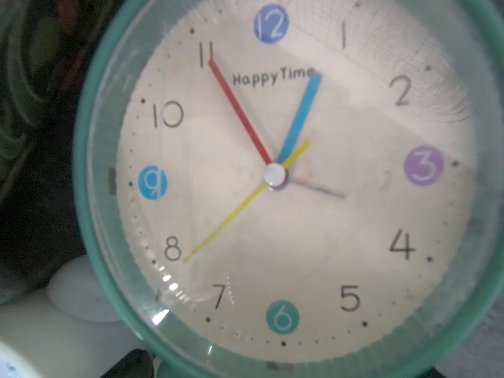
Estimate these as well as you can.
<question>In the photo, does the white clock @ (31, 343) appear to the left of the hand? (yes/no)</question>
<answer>Yes</answer>
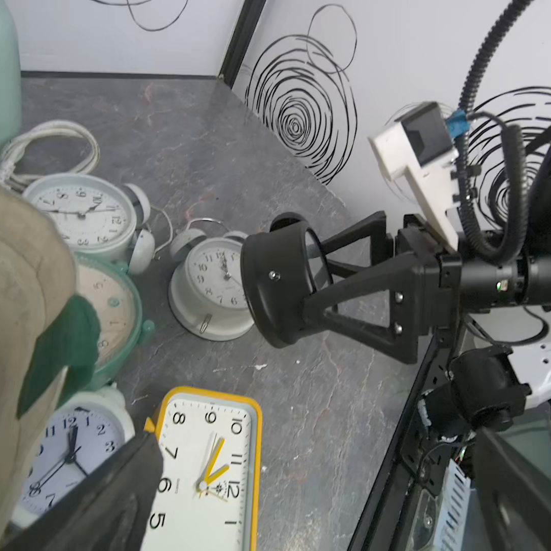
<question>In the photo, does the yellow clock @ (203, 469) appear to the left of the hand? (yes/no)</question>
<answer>Yes</answer>
